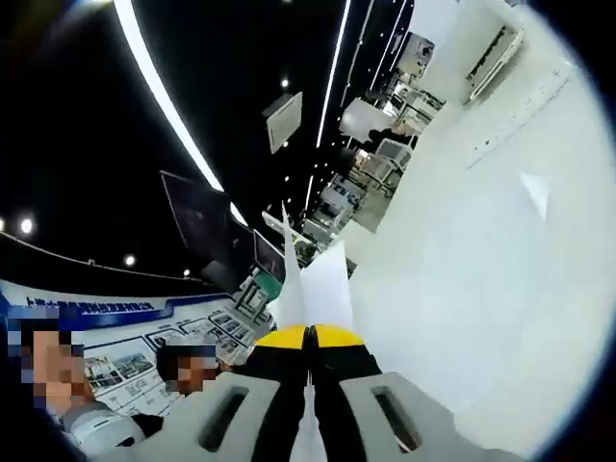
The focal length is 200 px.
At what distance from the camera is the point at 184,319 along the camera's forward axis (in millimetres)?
2481

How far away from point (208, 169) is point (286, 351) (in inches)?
104.09

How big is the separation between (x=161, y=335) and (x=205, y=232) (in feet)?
6.170

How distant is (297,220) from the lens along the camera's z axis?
556.6 centimetres

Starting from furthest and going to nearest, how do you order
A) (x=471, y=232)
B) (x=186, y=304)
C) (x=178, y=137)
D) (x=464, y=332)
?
1. (x=186, y=304)
2. (x=178, y=137)
3. (x=471, y=232)
4. (x=464, y=332)

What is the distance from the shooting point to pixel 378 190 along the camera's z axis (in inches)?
187.40

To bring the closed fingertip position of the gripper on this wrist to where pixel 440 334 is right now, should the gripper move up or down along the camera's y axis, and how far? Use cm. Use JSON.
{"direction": "down", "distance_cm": 4.1}

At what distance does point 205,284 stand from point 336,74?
601.1 cm

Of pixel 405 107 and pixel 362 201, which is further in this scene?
pixel 362 201

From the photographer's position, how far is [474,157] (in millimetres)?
236

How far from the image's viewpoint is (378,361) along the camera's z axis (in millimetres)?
211

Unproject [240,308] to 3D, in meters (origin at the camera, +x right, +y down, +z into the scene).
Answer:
(-1.857, 2.022, 4.998)

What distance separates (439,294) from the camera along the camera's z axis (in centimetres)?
18.8

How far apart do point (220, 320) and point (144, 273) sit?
1738 millimetres

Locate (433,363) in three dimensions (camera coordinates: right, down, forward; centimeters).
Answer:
(11.2, 11.7, 12.8)

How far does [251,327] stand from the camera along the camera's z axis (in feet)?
13.830

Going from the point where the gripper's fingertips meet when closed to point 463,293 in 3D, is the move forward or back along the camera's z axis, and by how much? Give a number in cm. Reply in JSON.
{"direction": "forward", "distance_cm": 2.2}

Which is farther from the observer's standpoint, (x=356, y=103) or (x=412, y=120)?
(x=356, y=103)

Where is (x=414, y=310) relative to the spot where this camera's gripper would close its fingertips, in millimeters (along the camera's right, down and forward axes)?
(121, 41, 89)

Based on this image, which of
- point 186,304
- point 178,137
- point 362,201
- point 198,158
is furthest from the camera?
point 362,201

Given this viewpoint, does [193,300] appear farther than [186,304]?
Yes

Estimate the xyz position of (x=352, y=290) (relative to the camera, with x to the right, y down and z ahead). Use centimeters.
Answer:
(12.2, 15.8, 54.4)

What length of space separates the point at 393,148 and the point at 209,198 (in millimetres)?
2524

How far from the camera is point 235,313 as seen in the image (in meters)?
4.442

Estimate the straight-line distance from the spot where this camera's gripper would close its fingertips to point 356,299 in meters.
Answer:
0.361

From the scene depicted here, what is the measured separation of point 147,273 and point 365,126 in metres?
6.075

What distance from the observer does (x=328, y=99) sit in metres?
4.059
